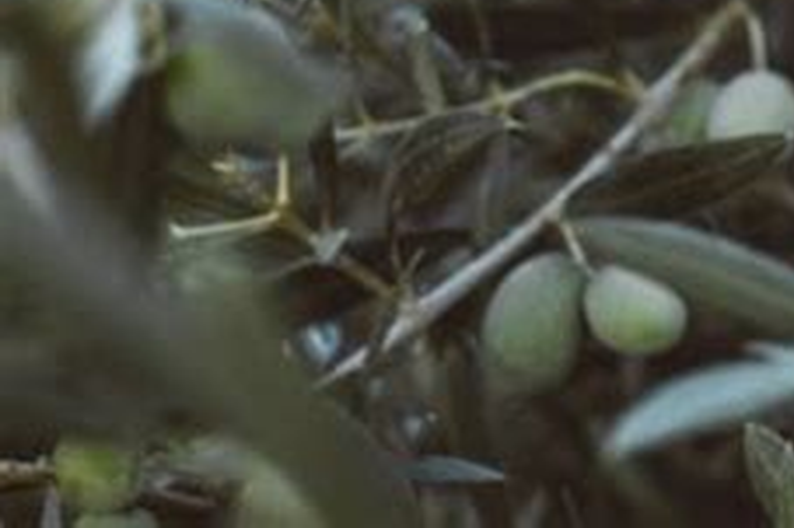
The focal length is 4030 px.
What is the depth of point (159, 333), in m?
0.52
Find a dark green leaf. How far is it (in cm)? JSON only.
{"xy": [732, 281], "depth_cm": 60.2}
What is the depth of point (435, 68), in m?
0.80
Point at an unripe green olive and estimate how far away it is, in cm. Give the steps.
Position in the image: (243, 78)
Edge pixels: (180, 33), (316, 131)
Span in the image = sqrt((316 - 180)^2 + (131 - 33)^2) = 168 px
Physical span: about 2.4 cm
Depth = focal length * physical span / span in the image = 4030 * 2.4 / 168 = 57.6 cm
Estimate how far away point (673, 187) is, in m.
0.73
